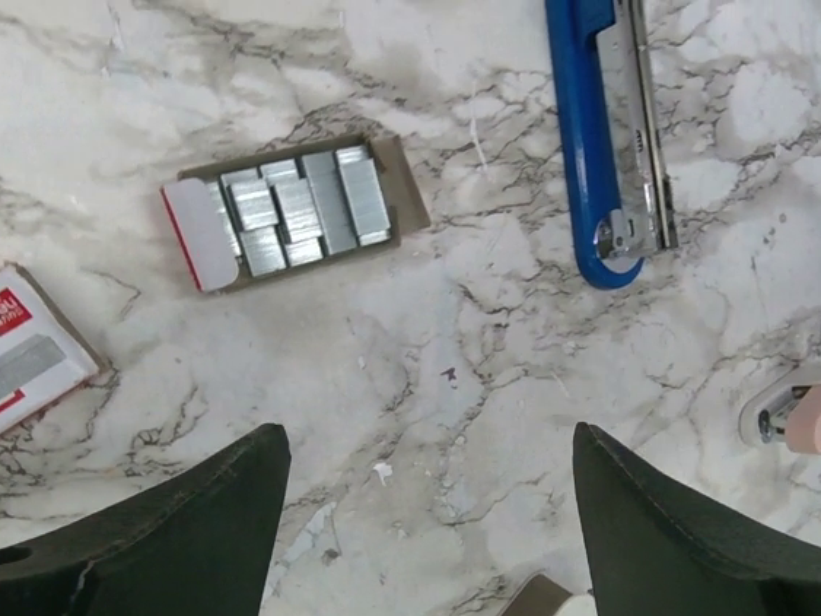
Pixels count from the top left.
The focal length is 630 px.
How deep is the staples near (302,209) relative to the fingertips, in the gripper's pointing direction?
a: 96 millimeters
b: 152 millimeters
a

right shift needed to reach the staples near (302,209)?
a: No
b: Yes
a

